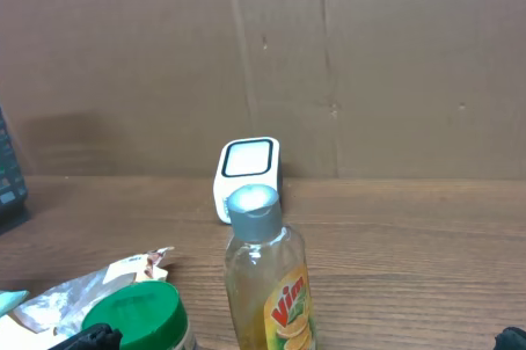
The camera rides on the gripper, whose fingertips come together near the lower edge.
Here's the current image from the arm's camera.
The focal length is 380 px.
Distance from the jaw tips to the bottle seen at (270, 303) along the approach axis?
113 mm
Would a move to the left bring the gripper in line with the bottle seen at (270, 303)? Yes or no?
yes
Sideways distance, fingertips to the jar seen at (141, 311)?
left by 121 mm
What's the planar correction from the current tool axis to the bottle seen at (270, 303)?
left by 28 mm, down by 78 mm
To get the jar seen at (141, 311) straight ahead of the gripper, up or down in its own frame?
down
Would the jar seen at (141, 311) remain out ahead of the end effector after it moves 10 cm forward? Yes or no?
yes
